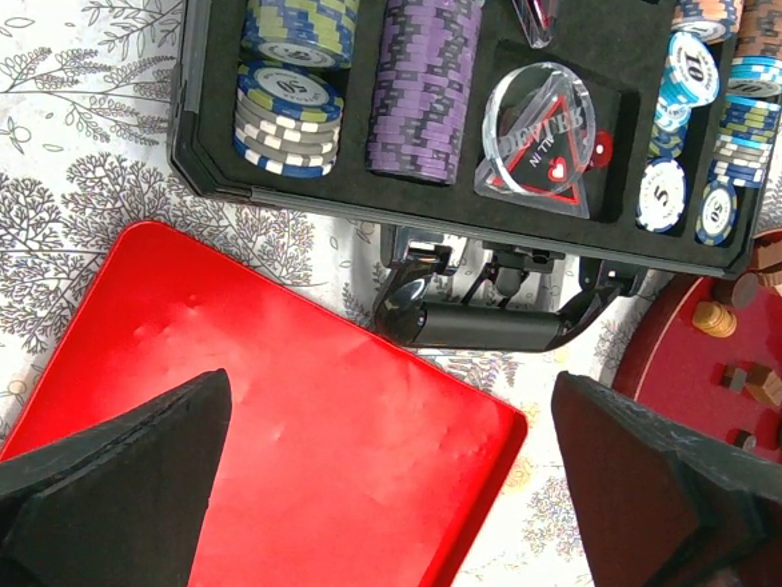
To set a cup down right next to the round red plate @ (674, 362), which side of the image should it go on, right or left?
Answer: Right.
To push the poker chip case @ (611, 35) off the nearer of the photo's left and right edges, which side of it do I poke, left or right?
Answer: Left.
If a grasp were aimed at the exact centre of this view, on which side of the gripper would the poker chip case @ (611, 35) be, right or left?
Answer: Right.
